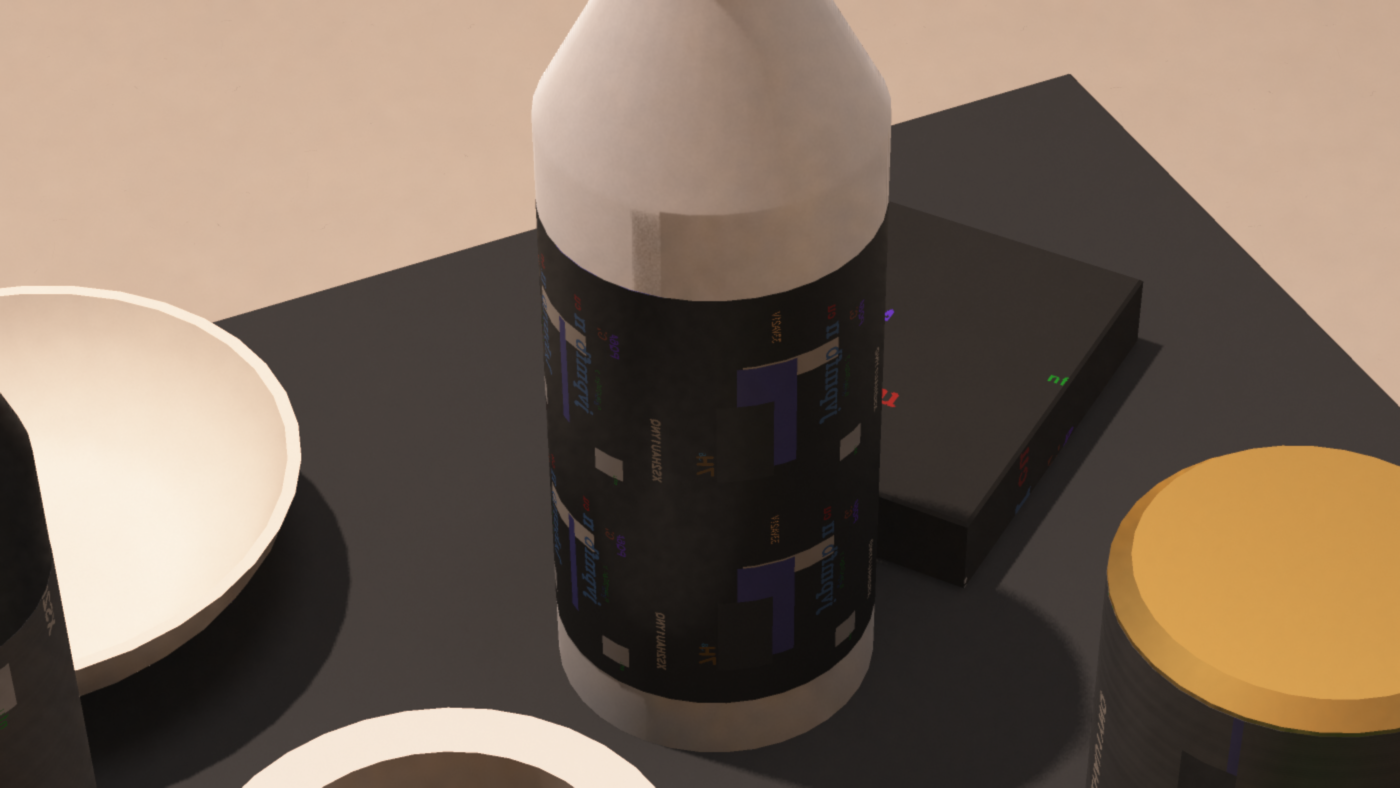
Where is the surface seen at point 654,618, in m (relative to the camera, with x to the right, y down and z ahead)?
(-0.009, 0.047, 0.678)

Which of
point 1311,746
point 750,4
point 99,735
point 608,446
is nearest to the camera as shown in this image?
point 1311,746

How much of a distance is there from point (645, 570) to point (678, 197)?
96mm

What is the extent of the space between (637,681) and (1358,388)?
208 millimetres

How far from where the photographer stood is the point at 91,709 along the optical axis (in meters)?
0.712

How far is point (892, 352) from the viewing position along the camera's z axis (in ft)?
2.528

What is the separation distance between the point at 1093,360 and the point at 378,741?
20.6 cm

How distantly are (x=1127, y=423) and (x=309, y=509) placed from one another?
195 mm

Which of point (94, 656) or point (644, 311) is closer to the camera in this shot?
point (644, 311)

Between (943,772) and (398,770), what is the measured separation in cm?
11.6

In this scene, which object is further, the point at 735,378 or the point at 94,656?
the point at 94,656

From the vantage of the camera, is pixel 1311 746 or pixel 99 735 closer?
pixel 1311 746

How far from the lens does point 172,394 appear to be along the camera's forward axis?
763mm

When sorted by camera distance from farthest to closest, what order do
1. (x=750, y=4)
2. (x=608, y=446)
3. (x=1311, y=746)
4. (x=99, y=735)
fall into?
(x=99, y=735)
(x=608, y=446)
(x=750, y=4)
(x=1311, y=746)

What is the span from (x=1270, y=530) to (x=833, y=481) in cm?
10.5

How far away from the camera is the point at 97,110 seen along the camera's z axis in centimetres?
203.4

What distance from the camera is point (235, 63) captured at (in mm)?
2072

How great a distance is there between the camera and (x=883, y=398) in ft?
2.486

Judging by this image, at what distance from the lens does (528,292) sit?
822 millimetres

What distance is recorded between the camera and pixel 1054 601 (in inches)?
28.92

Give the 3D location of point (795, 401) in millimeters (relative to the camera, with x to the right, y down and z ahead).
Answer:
(19, 1, 641)

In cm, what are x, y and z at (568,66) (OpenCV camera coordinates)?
(-2.5, -6.2, 62.0)

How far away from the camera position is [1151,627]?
0.573 meters
